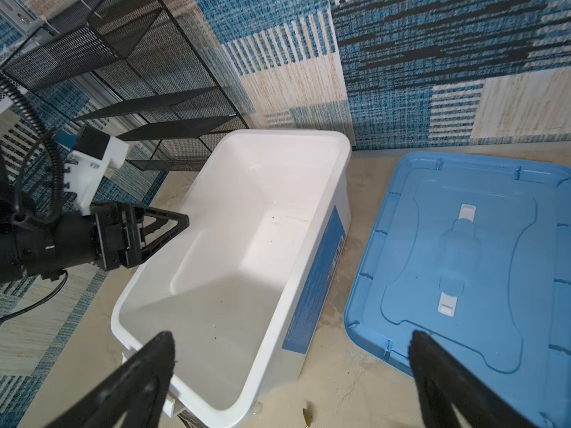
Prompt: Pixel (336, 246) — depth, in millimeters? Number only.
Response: 373

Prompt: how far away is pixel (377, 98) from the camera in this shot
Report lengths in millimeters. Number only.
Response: 437

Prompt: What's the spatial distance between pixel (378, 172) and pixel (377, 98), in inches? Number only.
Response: 5.0

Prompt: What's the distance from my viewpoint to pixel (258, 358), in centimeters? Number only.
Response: 21.9

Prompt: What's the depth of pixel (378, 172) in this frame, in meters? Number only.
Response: 0.468

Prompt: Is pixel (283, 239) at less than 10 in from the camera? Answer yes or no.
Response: No

